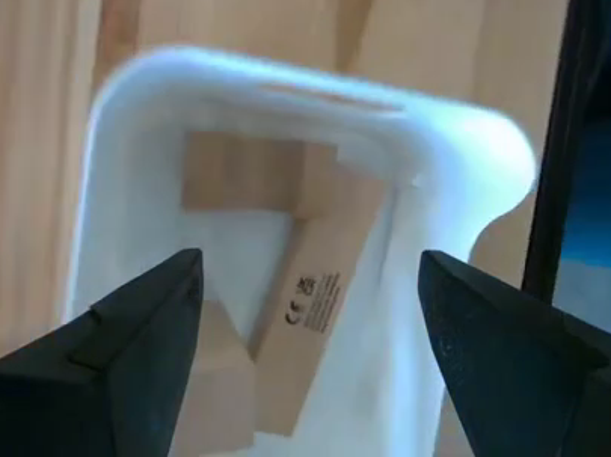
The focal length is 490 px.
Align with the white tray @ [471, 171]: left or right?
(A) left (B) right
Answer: (B) right
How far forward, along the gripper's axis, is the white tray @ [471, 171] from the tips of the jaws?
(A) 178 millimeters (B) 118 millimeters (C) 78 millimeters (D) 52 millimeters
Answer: (B) 118 millimeters
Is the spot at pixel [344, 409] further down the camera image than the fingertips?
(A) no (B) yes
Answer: (B) yes
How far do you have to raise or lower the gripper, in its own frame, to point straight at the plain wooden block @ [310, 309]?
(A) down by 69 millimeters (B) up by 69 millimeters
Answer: (A) down by 69 millimeters
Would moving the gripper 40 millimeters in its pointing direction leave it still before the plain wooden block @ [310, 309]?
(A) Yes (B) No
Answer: (A) Yes
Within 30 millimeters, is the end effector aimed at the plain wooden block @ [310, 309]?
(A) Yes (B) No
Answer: (B) No
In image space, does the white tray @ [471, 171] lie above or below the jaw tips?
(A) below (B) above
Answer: (B) above
